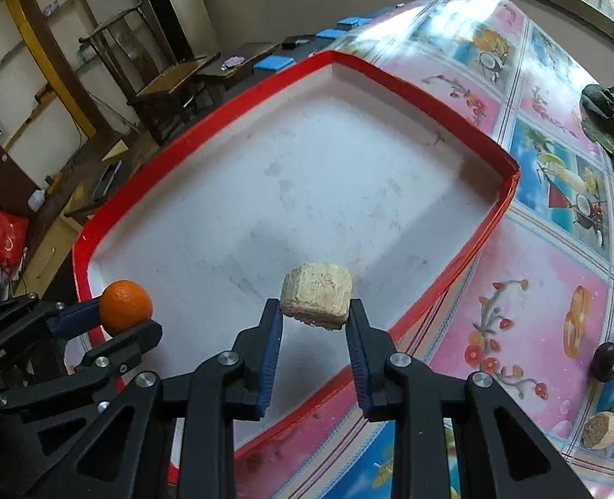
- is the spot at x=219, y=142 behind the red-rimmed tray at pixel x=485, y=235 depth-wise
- Yes
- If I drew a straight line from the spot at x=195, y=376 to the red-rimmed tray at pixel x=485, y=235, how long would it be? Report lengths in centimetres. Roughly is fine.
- Approximately 16 cm
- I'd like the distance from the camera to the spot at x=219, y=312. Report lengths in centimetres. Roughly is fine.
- Approximately 16 cm
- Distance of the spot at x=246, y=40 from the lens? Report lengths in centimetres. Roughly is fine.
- Approximately 133 cm
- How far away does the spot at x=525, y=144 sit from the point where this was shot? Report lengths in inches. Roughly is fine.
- Approximately 7 in
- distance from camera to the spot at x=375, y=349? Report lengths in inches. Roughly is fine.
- Approximately 3 in
